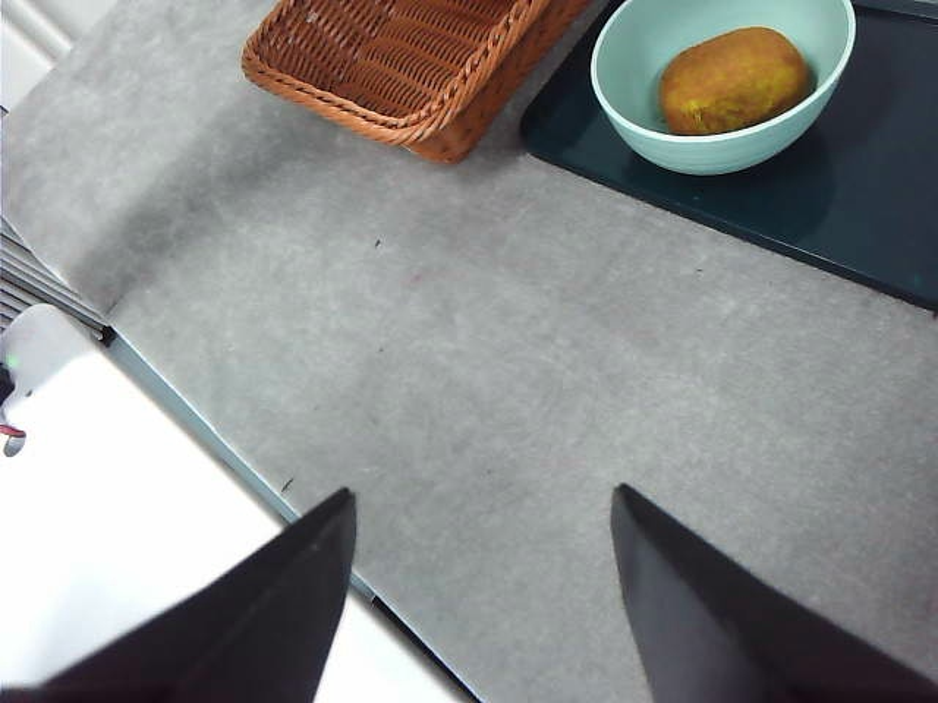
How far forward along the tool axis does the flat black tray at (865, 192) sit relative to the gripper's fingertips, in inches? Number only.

8.7

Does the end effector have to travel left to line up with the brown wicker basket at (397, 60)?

yes

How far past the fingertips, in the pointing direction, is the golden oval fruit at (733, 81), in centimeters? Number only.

23.8

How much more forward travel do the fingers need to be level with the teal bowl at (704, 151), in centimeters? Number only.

21.3

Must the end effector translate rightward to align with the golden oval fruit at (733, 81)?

yes

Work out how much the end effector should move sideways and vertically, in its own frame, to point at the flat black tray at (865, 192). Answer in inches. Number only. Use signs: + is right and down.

+7.3, -1.1

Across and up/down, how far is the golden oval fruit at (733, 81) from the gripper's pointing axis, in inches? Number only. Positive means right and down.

+4.7, -3.0

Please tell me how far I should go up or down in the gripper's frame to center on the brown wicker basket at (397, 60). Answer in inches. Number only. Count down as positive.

-3.7

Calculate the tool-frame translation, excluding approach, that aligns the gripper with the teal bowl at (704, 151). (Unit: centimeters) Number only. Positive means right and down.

+10.2, -4.7

